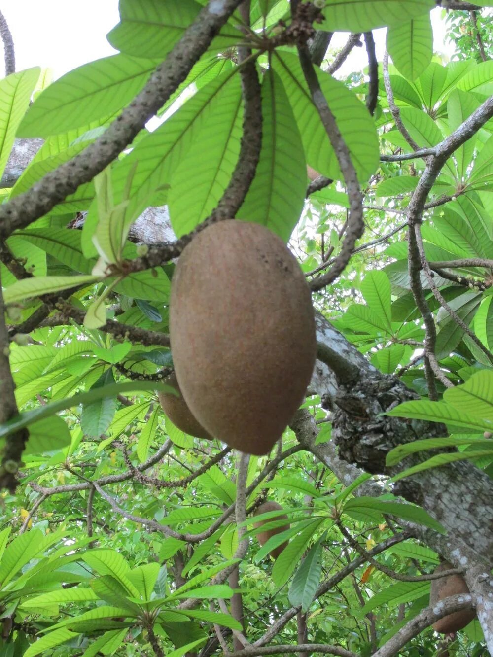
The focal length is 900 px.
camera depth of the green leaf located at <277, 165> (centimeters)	83.0
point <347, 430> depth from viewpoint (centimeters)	109.8
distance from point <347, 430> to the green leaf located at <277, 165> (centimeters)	39.3
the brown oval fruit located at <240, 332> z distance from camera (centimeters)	65.3
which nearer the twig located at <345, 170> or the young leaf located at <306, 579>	twig
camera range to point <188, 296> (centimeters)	69.0
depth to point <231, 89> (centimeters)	83.0
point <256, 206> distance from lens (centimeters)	83.6
